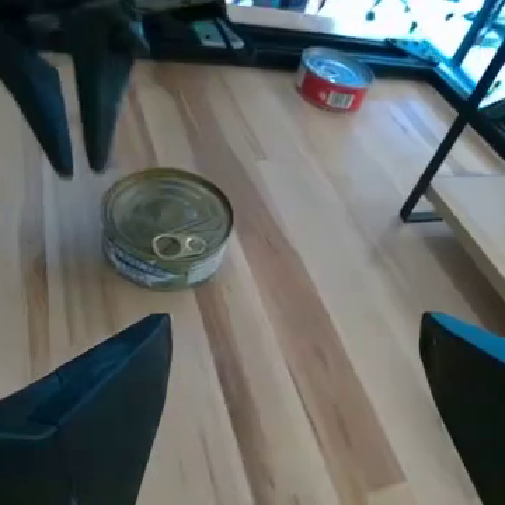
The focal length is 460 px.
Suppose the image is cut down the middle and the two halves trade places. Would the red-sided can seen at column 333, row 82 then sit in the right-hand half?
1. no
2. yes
1. no
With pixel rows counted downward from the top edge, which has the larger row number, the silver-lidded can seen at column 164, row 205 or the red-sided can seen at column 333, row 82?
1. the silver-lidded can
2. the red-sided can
1. the silver-lidded can
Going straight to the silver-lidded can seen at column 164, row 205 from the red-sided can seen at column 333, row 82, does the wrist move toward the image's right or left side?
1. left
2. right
1. left
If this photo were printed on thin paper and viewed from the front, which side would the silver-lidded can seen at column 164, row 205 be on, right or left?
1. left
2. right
1. left
